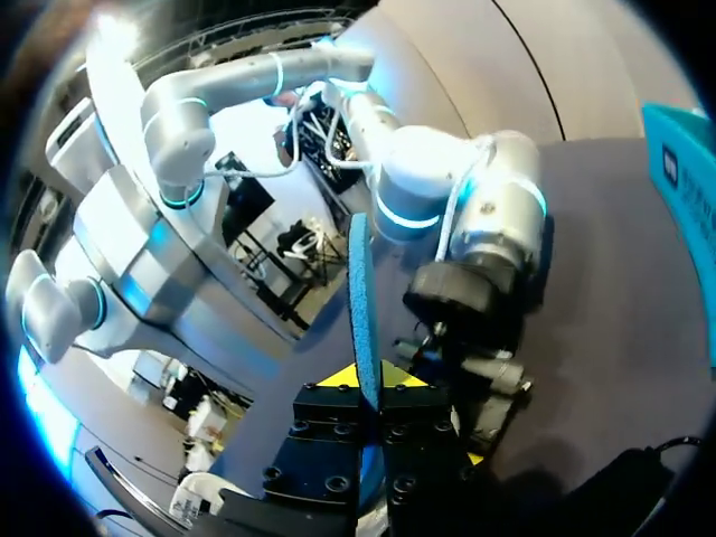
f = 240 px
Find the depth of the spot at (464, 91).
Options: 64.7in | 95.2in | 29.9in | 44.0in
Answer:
44.0in
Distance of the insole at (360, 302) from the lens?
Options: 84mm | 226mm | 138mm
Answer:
84mm
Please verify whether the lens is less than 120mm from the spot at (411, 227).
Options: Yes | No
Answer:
No
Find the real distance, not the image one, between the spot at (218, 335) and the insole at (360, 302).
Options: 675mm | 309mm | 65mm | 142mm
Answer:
675mm
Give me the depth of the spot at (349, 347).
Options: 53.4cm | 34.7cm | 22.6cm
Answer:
34.7cm
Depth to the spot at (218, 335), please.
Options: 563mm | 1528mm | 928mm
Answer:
563mm
